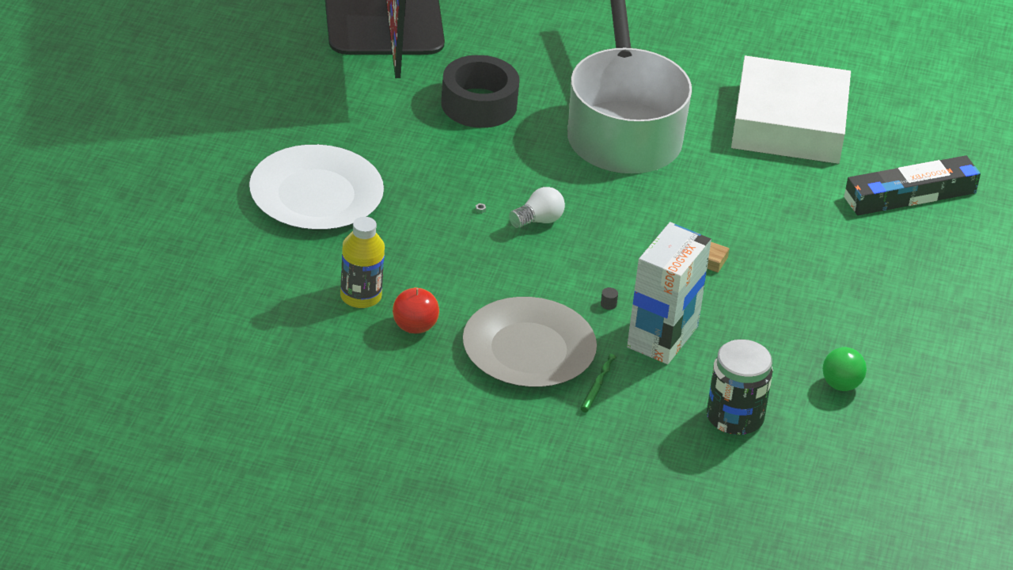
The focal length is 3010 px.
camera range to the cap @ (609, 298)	3.99 metres
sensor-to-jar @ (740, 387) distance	3.78 metres
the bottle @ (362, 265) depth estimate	3.93 metres
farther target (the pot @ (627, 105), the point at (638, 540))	the pot @ (627, 105)
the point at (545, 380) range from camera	3.87 metres
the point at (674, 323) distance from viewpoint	3.89 metres
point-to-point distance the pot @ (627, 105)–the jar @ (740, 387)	0.69 metres
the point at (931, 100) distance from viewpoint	4.41 metres
